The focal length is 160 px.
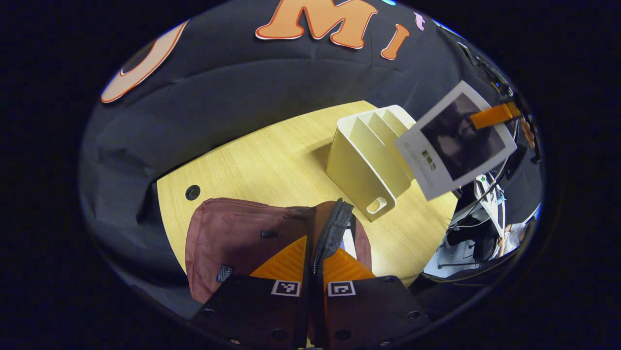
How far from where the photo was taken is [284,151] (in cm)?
49.5

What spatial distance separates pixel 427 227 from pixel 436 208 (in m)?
0.12

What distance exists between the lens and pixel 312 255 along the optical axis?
0.11 m

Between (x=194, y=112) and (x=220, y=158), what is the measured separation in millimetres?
204

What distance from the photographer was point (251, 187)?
0.40m

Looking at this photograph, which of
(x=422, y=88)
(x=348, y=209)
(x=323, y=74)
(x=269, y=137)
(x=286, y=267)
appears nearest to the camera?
(x=286, y=267)

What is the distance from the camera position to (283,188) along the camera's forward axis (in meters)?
0.42

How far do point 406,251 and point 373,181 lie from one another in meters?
0.28

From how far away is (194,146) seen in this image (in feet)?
1.25

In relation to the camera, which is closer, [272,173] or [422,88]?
[272,173]

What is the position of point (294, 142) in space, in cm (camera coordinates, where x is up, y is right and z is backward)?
(13.9, -5.5, -52.4)

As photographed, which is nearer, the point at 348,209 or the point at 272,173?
the point at 348,209

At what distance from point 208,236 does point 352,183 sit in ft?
1.17

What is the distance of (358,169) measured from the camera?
1.095ft

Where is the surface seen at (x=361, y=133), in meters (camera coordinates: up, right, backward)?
(0.131, 0.134, -0.373)

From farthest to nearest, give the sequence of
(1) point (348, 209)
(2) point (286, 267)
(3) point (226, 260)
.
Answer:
(3) point (226, 260)
(1) point (348, 209)
(2) point (286, 267)

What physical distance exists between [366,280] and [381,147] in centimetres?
34.6

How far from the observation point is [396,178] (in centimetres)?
34.3

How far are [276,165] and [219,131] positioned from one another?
0.23 metres

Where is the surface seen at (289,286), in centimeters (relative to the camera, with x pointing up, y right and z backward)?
(-6.5, -1.1, -6.2)

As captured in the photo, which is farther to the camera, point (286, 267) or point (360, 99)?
point (360, 99)

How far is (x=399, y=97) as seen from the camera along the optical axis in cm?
85.1

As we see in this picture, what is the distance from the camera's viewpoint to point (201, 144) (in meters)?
0.40
